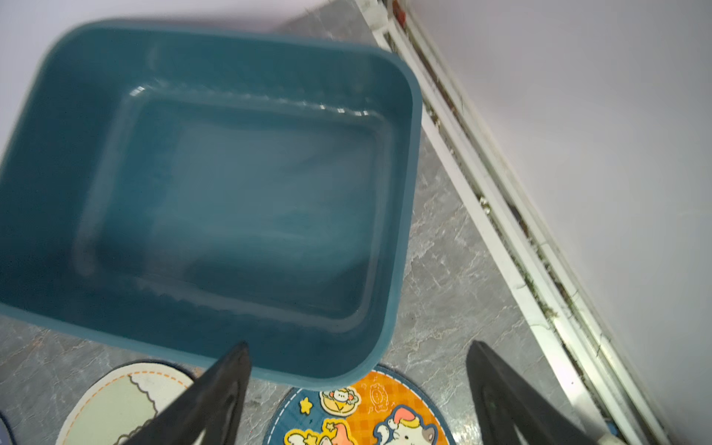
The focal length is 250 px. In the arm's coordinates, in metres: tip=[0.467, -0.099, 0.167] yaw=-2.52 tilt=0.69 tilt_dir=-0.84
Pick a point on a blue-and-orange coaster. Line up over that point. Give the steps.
Blue-and-orange coaster: at (379, 411)
Where the gripper would land: (369, 313)
Offset right in the picture ≈ 0.009 m
Offset up in the picture ≈ -0.080 m
Picture right, in the arm's axes = (cos(yaw), sin(yaw)) = (cos(-2.52), sin(-2.52)) = (-0.813, -0.582)
Picture up, in the arm's axes = (-sin(yaw), cos(yaw)) = (0.582, -0.813)
Move = offset right × picture right + offset up × picture up = 0.009 × (-0.813, -0.582) + (-0.080) × (0.582, -0.813) = (-0.054, 0.060) m
Goal = tip + move = (0.467, -0.099) + (-0.054, 0.060) = (0.413, -0.039) m
Length of the move = √((-0.054)² + 0.060²) = 0.081 m
Lined up before moving (within 0.02 m)? 0.081 ≥ 0.02, so no
